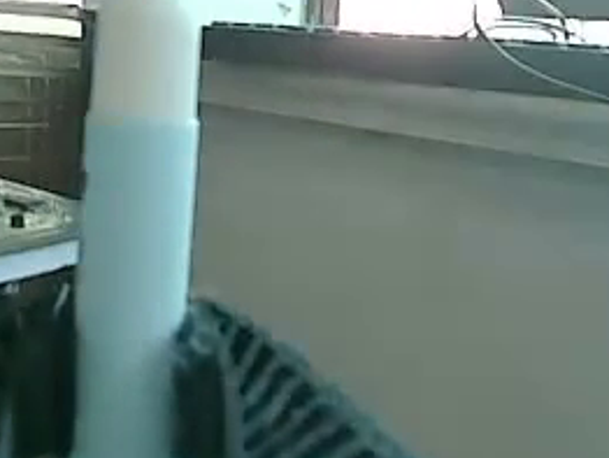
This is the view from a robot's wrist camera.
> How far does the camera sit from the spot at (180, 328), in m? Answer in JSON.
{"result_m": 0.123}
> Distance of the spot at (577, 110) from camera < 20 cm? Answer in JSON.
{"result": false}
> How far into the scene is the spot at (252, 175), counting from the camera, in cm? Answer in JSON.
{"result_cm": 70.6}
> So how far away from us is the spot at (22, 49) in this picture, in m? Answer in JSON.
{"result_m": 0.701}
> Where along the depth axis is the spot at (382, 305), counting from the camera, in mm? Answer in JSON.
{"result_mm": 635}
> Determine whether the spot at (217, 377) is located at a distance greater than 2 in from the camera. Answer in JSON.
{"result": true}
